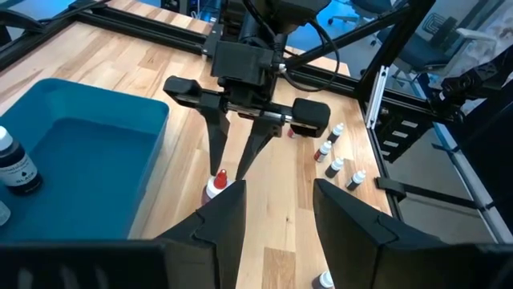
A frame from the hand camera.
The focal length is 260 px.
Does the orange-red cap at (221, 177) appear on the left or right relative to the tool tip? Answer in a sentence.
In this image, the orange-red cap at (221, 177) sits on the gripper's left.
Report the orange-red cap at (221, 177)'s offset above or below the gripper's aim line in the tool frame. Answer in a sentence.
In gripper coordinates, the vertical correction needed to align with the orange-red cap at (221, 177) is 81 mm down.
